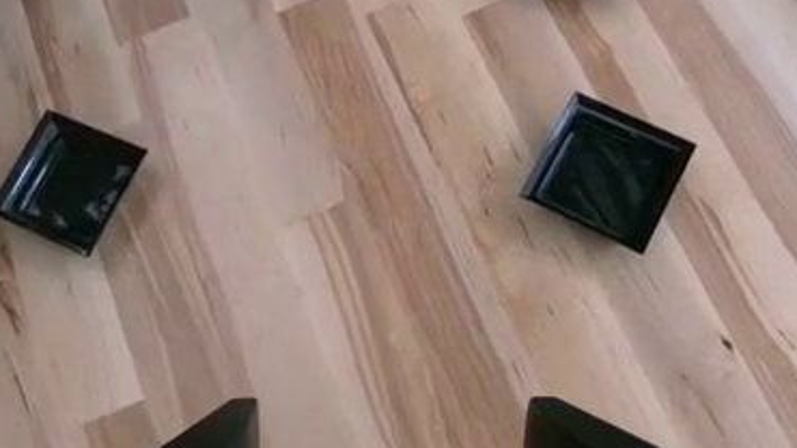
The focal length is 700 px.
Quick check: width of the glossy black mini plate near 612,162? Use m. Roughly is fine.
0.06
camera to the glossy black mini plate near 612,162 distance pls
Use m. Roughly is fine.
0.33
